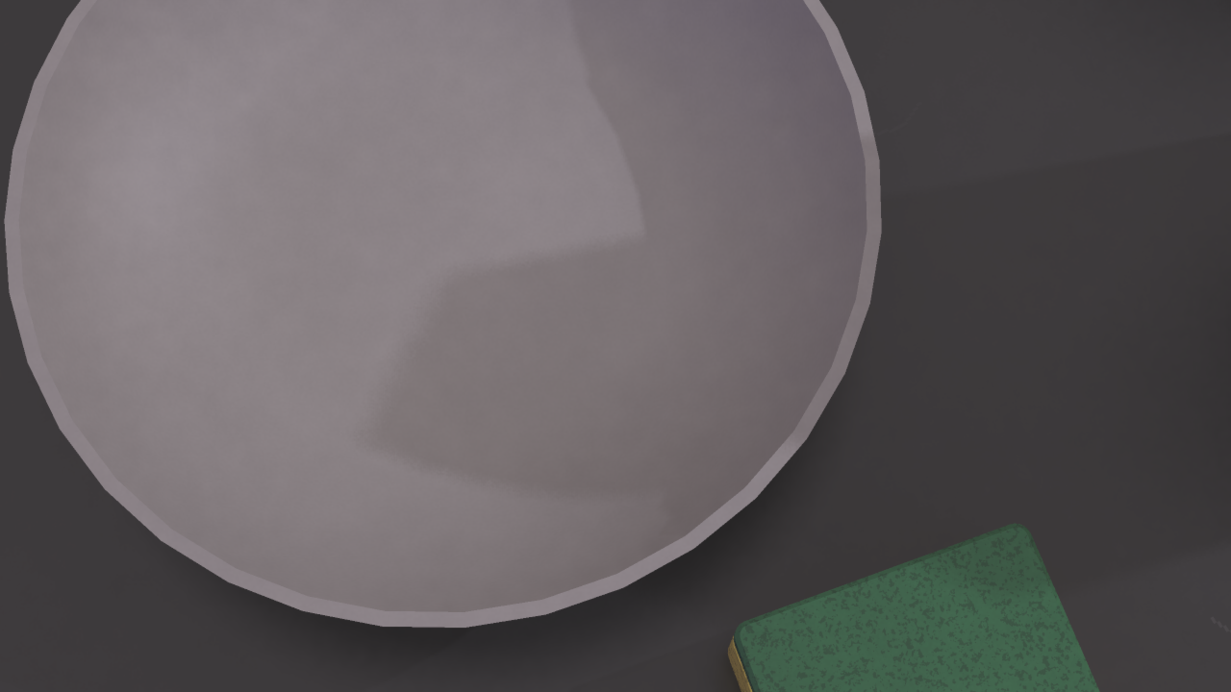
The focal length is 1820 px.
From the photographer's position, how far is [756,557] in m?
0.40

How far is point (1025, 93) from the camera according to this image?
42.8cm

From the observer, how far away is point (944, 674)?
36.0 centimetres

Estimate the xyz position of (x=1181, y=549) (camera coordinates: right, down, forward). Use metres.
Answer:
(0.123, 0.044, 0.396)

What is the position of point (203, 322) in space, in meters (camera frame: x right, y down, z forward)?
(-0.091, -0.005, 0.403)

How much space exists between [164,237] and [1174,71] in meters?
0.24

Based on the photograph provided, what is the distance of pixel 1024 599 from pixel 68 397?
19.7 cm

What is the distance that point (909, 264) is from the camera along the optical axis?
415 mm

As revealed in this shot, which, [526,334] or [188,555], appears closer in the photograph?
[188,555]

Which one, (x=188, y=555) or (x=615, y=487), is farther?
(x=615, y=487)

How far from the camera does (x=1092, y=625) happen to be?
1.283 ft

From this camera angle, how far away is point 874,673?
0.36 metres

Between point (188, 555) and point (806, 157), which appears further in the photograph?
point (806, 157)

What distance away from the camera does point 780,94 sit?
40.3cm

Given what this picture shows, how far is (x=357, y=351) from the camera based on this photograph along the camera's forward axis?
1.331 ft

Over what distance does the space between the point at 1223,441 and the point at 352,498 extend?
192 mm
